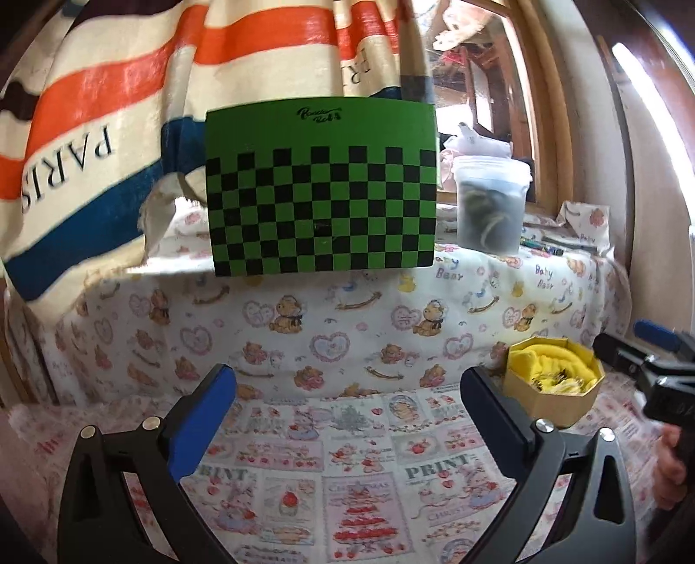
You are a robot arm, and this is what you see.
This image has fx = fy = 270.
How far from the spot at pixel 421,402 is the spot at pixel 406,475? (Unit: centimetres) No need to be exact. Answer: I get 9 cm.
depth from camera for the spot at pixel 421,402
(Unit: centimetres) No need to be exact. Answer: 25 cm from the camera.
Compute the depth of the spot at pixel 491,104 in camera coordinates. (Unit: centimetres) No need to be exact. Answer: Its depth is about 70 cm.
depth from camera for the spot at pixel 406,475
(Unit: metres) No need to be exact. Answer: Looks like 0.16 m.
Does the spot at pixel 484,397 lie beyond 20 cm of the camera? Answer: Nope.
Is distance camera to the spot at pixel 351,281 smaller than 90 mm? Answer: Nope.
